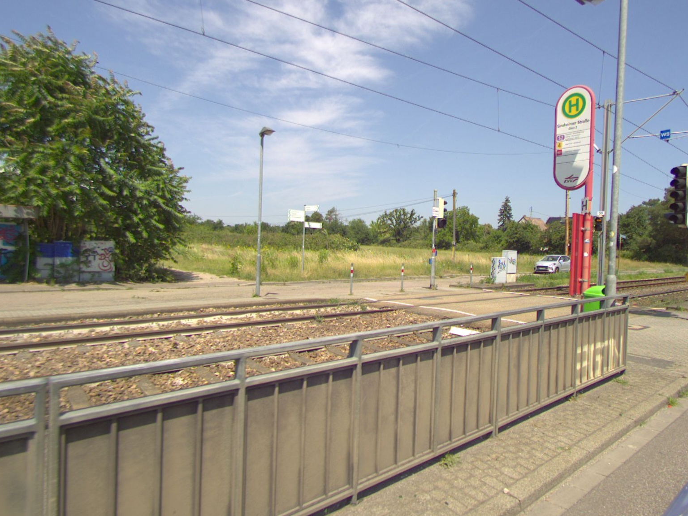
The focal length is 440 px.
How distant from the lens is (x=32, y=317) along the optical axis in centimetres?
836

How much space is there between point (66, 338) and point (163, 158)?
40.6 feet

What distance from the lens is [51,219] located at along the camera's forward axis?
15733mm

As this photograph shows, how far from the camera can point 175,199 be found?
18561 millimetres

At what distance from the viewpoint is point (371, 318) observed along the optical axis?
33.6 ft

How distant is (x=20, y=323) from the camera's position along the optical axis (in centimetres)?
821

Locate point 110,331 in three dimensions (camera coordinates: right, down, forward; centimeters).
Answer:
(-432, 131, 838)

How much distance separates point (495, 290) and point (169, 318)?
1213cm

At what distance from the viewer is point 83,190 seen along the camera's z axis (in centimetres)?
1476

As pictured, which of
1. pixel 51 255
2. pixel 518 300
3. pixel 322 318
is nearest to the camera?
pixel 322 318

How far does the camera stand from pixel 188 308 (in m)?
10.1

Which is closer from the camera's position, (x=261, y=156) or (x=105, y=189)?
(x=261, y=156)

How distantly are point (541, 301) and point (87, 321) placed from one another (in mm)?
11966

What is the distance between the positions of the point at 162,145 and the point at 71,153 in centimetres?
346

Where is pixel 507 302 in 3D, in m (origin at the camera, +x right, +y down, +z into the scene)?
(4.78, 1.25, 12.88)

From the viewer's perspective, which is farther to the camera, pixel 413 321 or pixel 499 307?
pixel 499 307

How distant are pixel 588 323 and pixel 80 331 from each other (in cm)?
1019

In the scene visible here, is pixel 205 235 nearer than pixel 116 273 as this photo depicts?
No

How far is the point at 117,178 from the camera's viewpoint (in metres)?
15.8

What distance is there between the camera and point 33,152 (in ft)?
53.6

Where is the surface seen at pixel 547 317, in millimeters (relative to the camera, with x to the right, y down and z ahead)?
(4755, 1324, 10269)

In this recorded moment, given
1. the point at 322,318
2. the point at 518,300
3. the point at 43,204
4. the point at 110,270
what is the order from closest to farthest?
the point at 322,318
the point at 518,300
the point at 43,204
the point at 110,270

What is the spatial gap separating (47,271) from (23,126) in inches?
182
